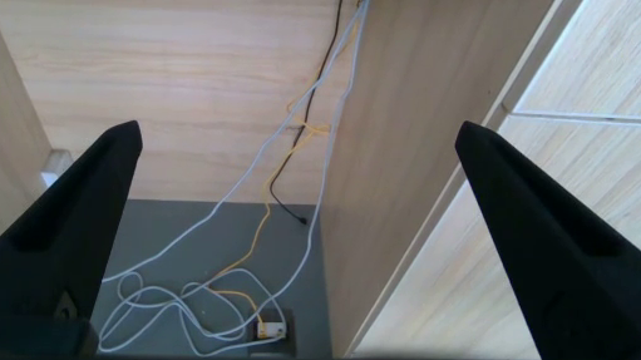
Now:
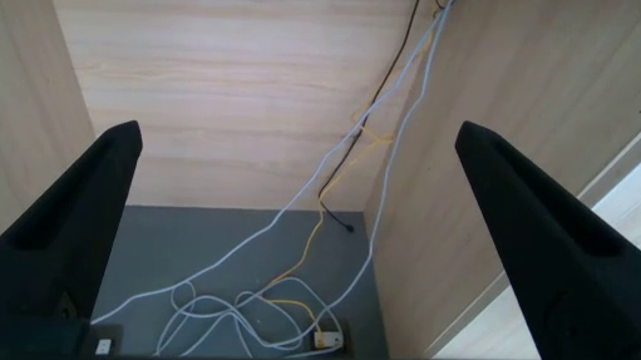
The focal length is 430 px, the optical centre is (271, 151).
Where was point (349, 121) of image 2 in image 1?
[287, 111]
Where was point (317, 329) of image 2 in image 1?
[259, 319]
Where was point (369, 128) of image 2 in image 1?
[310, 119]
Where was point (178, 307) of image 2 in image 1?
[124, 298]
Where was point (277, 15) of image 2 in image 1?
[207, 5]
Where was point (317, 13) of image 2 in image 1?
[246, 3]
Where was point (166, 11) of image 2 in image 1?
[96, 1]
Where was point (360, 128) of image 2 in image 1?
[303, 119]
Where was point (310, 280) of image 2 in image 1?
[258, 271]
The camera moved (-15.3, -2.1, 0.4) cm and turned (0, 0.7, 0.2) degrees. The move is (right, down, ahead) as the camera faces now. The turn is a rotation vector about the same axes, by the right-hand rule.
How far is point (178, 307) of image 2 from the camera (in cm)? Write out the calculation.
Same point in image 1: (124, 298)
Lens distortion: small
With the camera's turn undone = (124, 298) rotated by (0, -0.7, -0.2) degrees = (119, 299)
Shift in x = 119 - 178 = -59 px
Pixels from centre = 119 - 271 = -152 px
Depth = (focal length * move right - pixels from centre * move ahead) / shift = (430 * (-15.3) - (-152) * 0.4) / (-59) = (-6579 - (-60.8)) / (-59) = -6518.2 / (-59) = 110.5 cm
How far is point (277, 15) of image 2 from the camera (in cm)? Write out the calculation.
Same point in image 1: (207, 5)
Lens distortion: small
With the camera's turn undone = (207, 5) rotated by (0, -0.7, -0.2) degrees = (201, 5)
Shift in x = 201 - 277 = -76 px
Pixels from centre = 201 - 271 = -70 px
Depth = (focal length * move right - pixels from centre * move ahead) / shift = (430 * (-15.3) - (-70) * 0.4) / (-76) = (-6579 - (-28)) / (-76) = -6551 / (-76) = 86.2 cm
